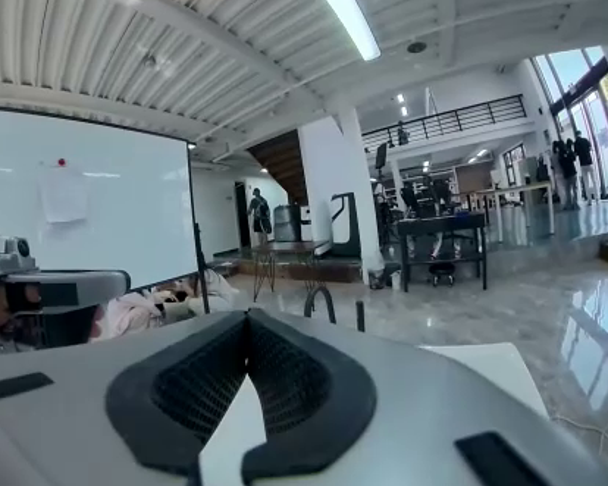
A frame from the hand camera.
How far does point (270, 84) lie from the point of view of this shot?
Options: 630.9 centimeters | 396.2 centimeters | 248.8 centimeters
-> 248.8 centimeters
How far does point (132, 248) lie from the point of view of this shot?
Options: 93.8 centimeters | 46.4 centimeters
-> 93.8 centimeters
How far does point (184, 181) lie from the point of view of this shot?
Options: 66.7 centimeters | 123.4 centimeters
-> 123.4 centimeters
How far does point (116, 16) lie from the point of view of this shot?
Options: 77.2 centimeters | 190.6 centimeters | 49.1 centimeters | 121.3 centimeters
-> 77.2 centimeters
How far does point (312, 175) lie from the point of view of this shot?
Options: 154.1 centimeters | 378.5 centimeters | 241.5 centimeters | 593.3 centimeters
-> 378.5 centimeters
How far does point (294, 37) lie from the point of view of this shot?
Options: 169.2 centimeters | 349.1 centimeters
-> 169.2 centimeters
